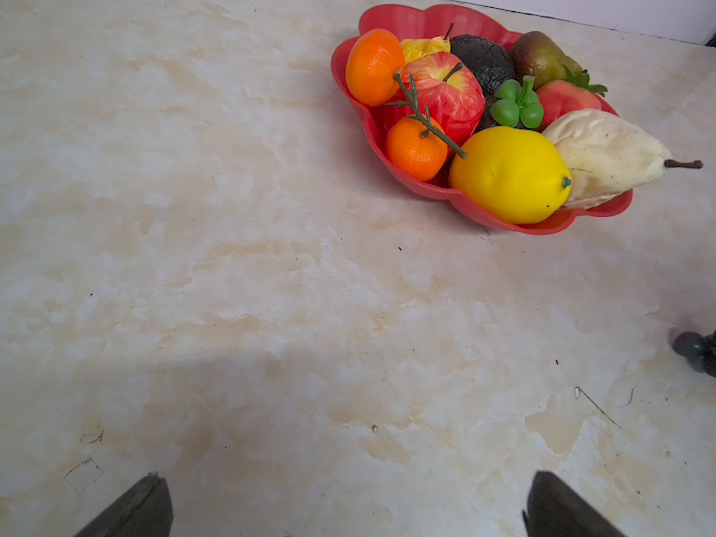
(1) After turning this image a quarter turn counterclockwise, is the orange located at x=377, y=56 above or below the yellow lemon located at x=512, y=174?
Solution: below
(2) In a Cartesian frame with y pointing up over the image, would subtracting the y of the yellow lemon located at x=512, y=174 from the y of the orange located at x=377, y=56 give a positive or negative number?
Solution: positive
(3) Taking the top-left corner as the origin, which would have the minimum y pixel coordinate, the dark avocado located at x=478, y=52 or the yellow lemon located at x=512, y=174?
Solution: the dark avocado
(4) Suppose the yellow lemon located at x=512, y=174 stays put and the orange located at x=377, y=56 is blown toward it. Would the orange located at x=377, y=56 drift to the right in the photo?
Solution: yes
